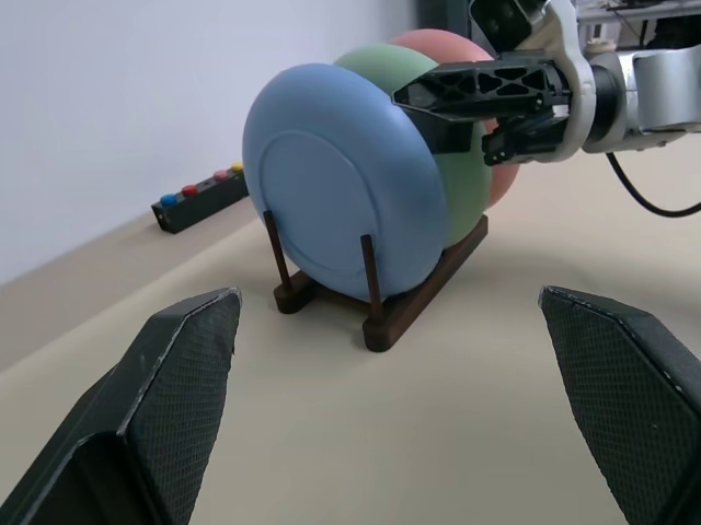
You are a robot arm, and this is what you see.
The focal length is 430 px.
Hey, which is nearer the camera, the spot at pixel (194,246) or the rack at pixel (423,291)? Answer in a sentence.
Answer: Depth-wise, of the spot at pixel (194,246) and the rack at pixel (423,291), the nearer is the rack at pixel (423,291).
